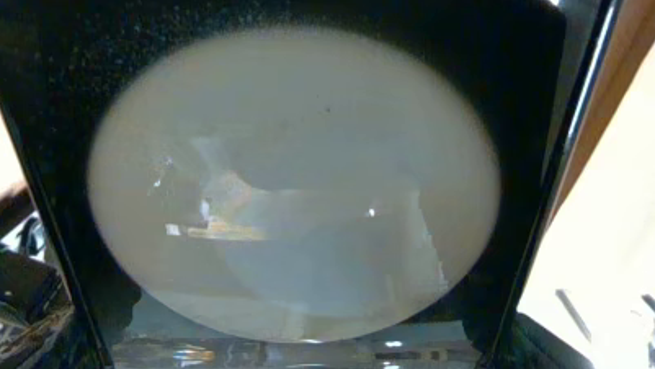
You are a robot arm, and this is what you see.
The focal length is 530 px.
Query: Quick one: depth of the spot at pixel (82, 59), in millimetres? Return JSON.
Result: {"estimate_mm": 61}
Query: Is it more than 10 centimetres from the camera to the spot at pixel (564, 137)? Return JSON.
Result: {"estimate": false}
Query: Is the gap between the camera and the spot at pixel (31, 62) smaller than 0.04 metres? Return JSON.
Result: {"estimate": false}
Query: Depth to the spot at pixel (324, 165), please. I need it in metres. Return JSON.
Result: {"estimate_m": 0.071}
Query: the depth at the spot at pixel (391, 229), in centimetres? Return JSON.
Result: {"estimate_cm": 7.7}
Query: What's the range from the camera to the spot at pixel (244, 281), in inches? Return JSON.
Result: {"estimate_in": 3.2}
